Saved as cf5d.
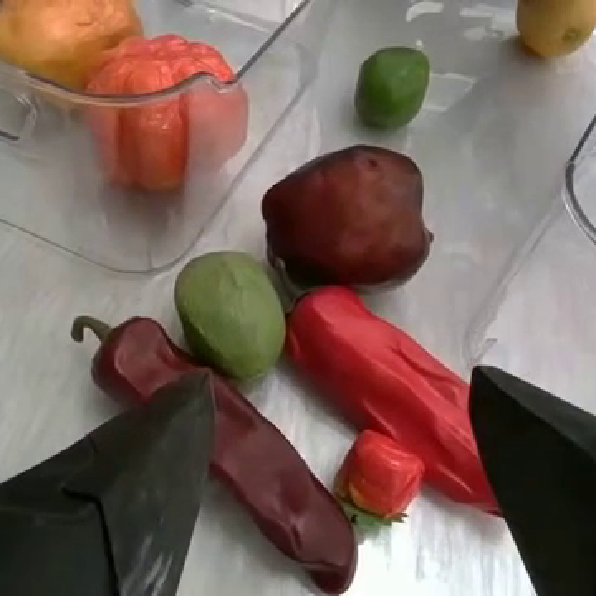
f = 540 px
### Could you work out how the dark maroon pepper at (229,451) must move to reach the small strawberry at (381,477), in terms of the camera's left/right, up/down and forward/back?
54 millimetres to the right / 13 millimetres down / 13 millimetres forward.

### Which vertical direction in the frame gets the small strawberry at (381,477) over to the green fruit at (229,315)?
Up.

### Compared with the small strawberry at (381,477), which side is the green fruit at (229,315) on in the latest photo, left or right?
Left.

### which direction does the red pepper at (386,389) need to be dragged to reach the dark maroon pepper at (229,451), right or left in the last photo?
Left.

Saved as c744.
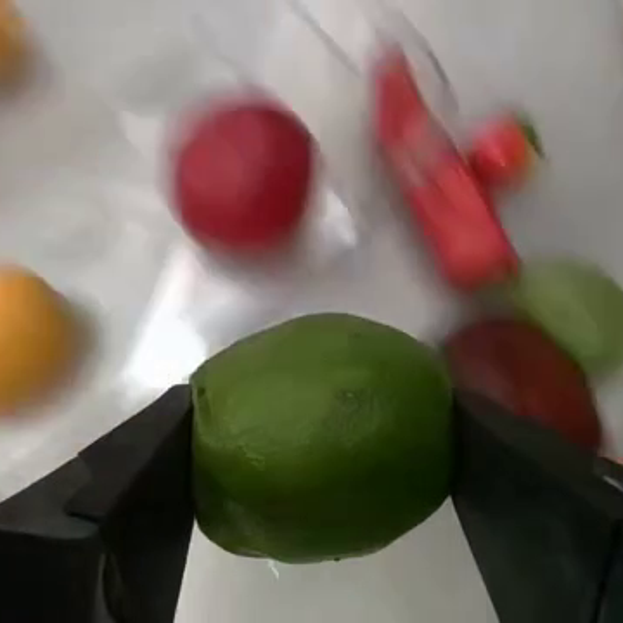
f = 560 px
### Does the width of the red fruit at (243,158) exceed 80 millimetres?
Nope.

